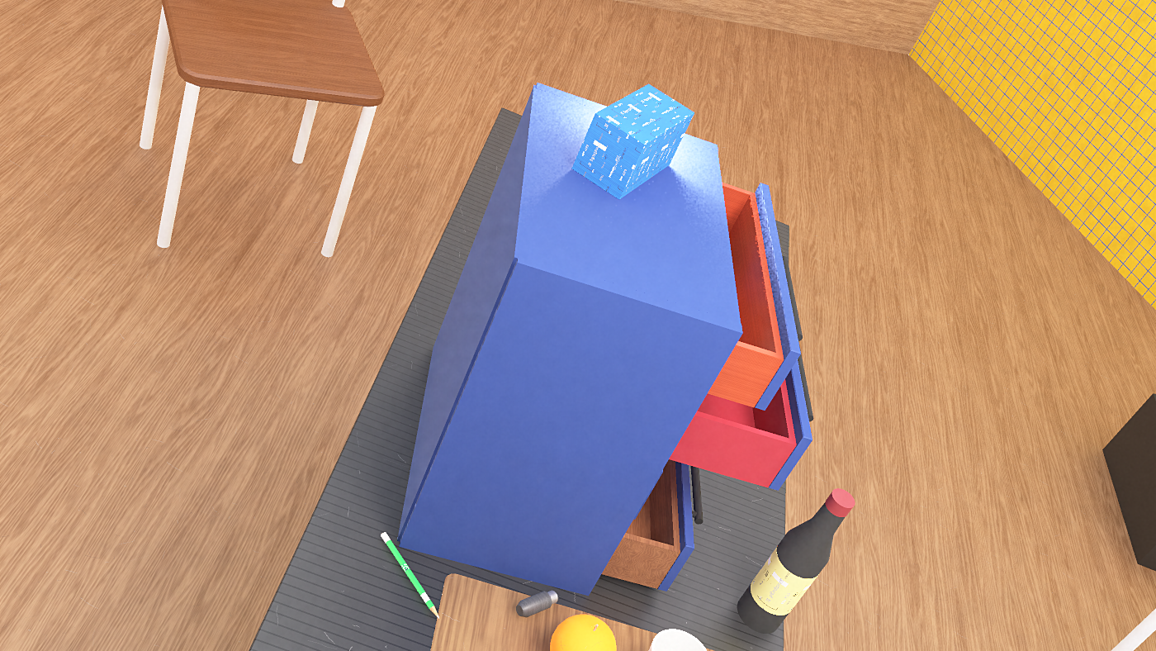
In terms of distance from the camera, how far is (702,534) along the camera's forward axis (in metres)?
1.629

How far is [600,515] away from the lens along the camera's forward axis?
1386 mm

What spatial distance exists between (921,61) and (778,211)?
1.944 m

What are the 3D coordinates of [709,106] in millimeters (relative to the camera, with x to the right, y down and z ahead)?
(471, -782, 4307)

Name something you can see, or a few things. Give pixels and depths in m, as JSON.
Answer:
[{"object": "bottle", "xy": [793, 566], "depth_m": 1.458}, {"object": "box", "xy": [632, 140], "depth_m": 1.290}]

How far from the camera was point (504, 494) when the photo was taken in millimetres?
1369

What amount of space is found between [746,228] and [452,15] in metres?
2.861

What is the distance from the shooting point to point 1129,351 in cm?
404.1

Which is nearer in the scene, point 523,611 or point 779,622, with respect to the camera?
point 523,611

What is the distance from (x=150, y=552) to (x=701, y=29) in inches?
133.27

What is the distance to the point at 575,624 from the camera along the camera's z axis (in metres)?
1.350

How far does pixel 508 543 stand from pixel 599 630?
15.4cm

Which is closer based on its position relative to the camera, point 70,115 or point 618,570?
point 618,570

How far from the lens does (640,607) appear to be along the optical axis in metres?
1.491

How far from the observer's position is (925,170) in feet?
14.981

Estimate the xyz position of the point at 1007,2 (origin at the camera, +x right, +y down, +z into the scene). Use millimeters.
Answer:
(1785, -1339, 4996)

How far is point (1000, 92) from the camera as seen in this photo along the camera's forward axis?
5018mm

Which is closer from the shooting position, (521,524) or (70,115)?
(521,524)
